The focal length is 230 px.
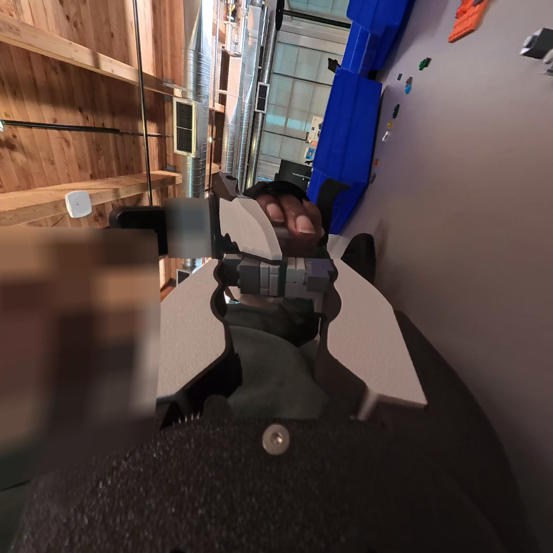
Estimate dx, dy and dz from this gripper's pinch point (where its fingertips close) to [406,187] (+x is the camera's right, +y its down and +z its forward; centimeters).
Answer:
(13.8, -8.5, 10.2)

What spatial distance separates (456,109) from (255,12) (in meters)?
7.07

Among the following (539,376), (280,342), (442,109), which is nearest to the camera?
(539,376)

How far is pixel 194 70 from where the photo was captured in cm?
307.2

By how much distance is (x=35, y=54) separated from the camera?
81.00 inches

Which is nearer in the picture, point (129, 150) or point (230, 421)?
point (230, 421)

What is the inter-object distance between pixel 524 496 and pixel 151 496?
0.396ft

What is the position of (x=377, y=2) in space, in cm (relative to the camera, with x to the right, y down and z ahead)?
(18.3, -49.6, 42.0)

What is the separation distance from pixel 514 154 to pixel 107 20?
4.26 meters

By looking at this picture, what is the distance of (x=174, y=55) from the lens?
3.54 metres

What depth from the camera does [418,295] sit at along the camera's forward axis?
0.569ft

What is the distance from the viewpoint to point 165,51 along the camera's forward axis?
11.538 feet

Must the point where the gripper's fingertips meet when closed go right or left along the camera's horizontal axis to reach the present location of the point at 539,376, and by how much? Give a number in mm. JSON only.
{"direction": "right", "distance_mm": 96}

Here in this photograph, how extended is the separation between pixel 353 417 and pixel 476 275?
0.11 meters

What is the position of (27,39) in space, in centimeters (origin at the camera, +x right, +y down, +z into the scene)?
(-181.7, -173.1, 169.5)

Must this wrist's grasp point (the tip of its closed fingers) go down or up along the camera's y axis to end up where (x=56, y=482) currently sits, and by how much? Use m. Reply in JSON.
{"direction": "down", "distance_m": 0.050}

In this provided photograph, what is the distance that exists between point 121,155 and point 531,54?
4189 mm

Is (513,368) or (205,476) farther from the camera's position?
(513,368)

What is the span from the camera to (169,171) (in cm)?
429.1

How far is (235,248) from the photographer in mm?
206

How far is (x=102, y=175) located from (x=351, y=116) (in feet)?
12.02

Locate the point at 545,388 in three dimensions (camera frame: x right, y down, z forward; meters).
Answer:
(0.095, 0.040, 0.082)

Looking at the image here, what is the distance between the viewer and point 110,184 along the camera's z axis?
2.90 meters

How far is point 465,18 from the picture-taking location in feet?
0.67

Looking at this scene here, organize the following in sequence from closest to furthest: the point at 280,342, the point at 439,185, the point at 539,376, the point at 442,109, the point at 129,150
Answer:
the point at 539,376, the point at 439,185, the point at 442,109, the point at 280,342, the point at 129,150

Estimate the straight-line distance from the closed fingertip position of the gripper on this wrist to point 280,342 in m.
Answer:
0.24

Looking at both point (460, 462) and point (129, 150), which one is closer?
point (460, 462)
